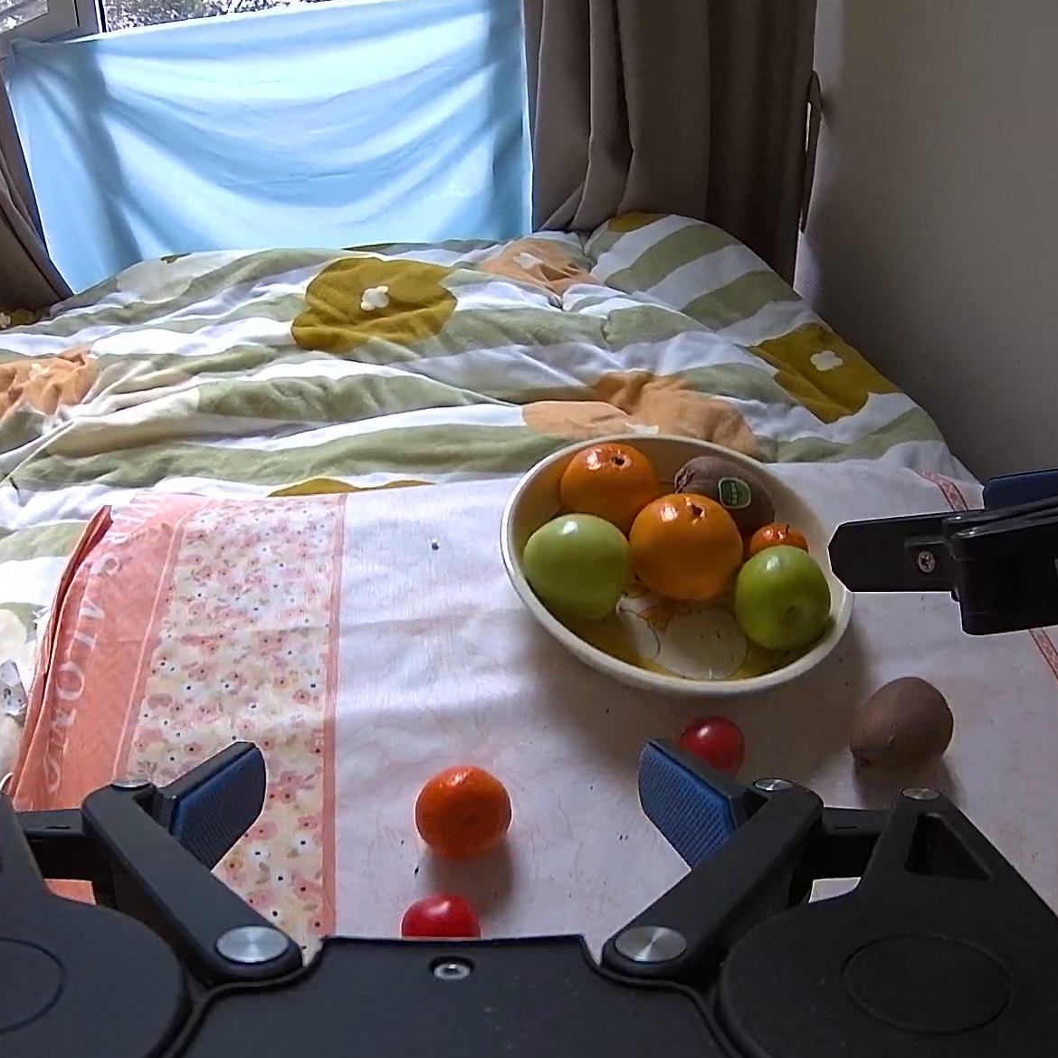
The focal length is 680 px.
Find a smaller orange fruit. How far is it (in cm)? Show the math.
Pixel: (464, 808)
Endpoints: (414, 812), (510, 812)
Apparent size = 510 - 414 = 96 px
True size ≈ 3.9 cm
Depth = focal length × true size / apparent size = 680 × 3.9 / 96 = 27.6 cm
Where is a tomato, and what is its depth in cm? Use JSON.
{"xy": [444, 914], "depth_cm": 23.3}
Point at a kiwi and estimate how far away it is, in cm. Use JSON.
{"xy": [711, 477], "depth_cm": 36.2}
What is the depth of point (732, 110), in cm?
102.7
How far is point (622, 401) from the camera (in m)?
0.82
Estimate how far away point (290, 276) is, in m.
1.03
